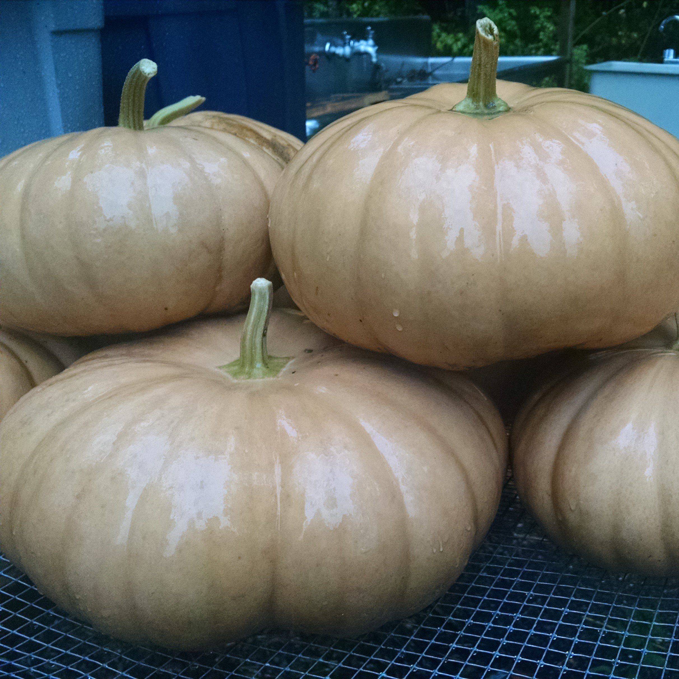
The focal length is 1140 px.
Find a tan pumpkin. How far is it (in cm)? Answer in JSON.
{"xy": [228, 125], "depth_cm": 83.6}
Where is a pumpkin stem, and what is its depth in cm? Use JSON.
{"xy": [257, 339], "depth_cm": 69.6}
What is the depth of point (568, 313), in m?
0.637
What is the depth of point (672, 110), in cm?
120.6
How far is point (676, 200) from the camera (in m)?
0.647
